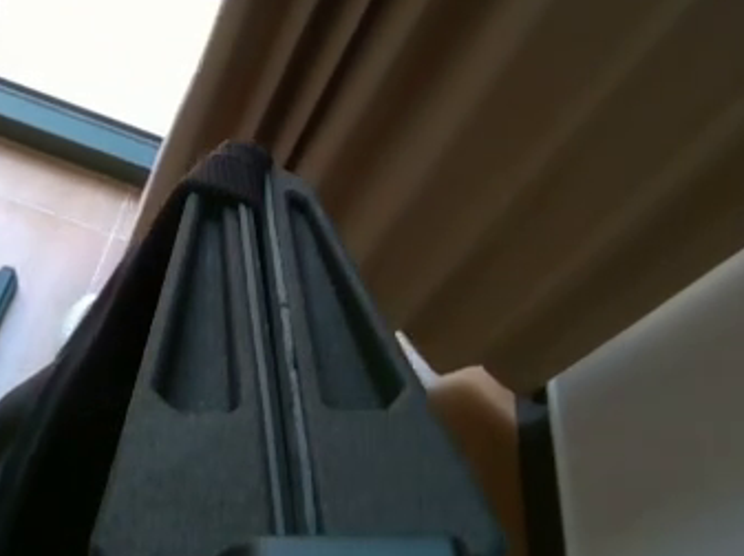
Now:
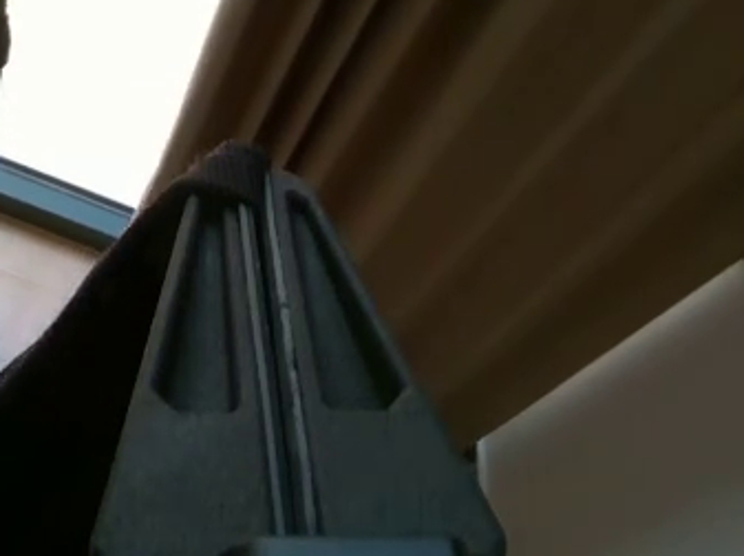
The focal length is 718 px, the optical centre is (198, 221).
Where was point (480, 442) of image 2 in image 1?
[551, 382]
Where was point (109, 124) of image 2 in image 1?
[133, 44]
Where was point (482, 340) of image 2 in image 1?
[553, 266]
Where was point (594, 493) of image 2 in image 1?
[694, 426]
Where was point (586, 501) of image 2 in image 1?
[683, 436]
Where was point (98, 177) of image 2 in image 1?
[122, 105]
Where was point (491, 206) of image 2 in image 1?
[574, 103]
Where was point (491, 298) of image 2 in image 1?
[566, 216]
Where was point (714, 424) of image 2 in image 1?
out of view
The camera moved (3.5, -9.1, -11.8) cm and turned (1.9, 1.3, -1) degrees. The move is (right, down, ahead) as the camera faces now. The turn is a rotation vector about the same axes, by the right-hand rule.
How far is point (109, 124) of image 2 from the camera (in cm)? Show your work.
Same point in image 1: (133, 44)
Lens distortion: small
Without the rotation = (133, 44) rotated by (-1.9, -1.3, 1) degrees = (120, 67)
Disparity in y = 67 - 124 = -57 px
Pixels from centre = 67 - 221 = -154 px
Depth = (focal length · move down - pixels from centre · move ahead) / disparity = (718 · (-9.1) - (-154) · (-11.8)) / (-57) = (-6533.8 - 1817.2) / (-57) = -8351 / (-57) = 146.5 cm
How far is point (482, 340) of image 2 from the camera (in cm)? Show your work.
Same point in image 1: (553, 266)
Lens distortion: small
Without the rotation = (553, 266) rotated by (-1.9, -1.3, 1) degrees = (533, 295)
Disparity in x = 533 - 482 = 51 px
Pixels from centre = 533 - 198 = 335 px
Depth = (focal length · move right - pixels from centre · move ahead) / disparity = (718 · 3.5 - 335 · (-11.8)) / 51 = (2513 - (-3953)) / 51 = 6466 / 51 = 126.8 cm
